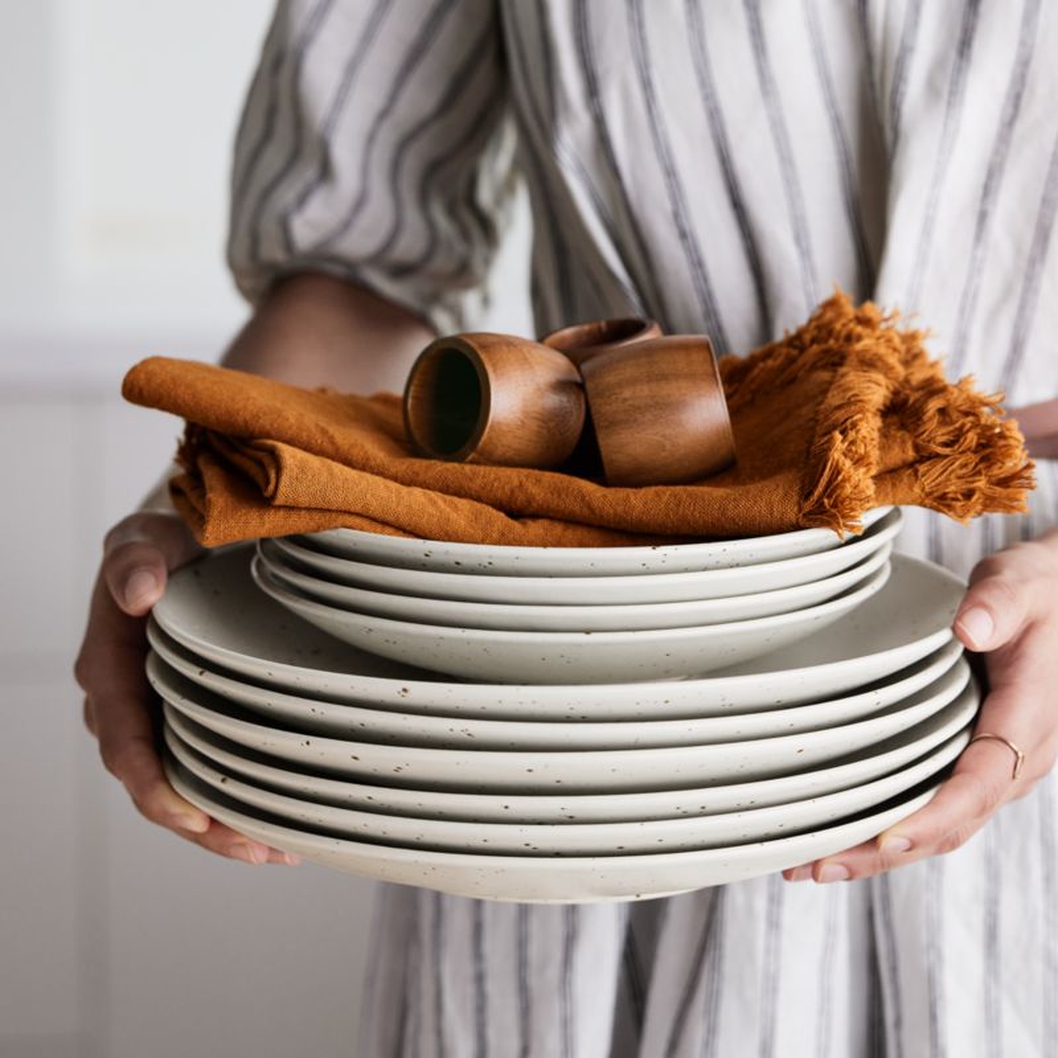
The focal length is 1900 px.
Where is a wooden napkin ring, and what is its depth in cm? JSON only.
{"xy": [493, 402], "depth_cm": 67.4}
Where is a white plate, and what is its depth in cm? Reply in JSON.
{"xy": [557, 761], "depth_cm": 58.2}
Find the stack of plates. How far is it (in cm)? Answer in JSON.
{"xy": [578, 717], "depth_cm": 59.1}
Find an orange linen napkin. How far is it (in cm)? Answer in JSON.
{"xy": [784, 472], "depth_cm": 63.8}
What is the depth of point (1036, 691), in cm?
69.0
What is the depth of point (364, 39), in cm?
96.8
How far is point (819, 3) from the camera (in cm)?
83.5
